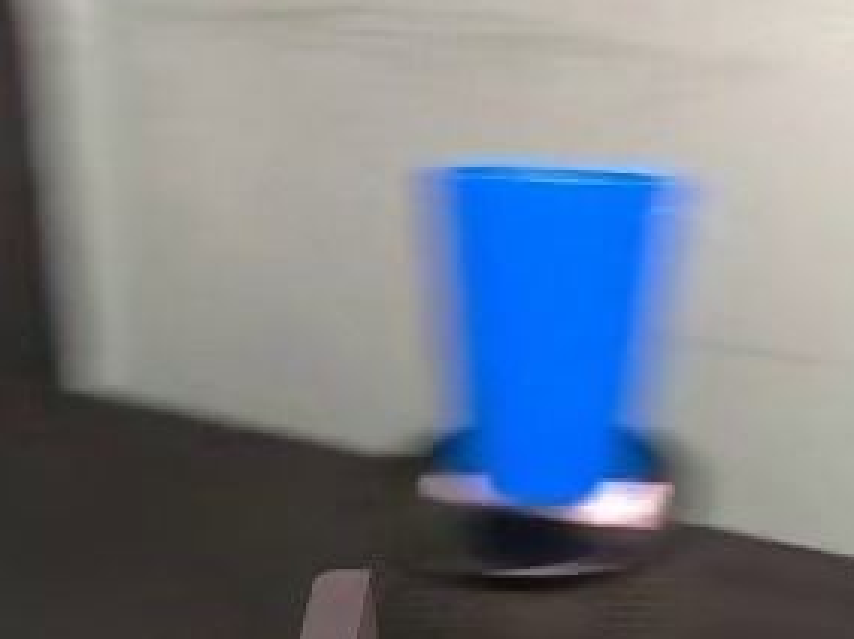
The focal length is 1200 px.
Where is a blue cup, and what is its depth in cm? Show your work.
Position in the image: (552, 246)
Opposite edges: (452, 336), (649, 336)
Size in pixels = 649 − 452 = 197 px
Real size ≈ 4.9 cm
Depth = focal length × real size / size in pixels = 1200 × 4.9 / 197 = 29.8 cm
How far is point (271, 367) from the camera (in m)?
0.96
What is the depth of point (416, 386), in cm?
90.4
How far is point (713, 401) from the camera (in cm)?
80.2
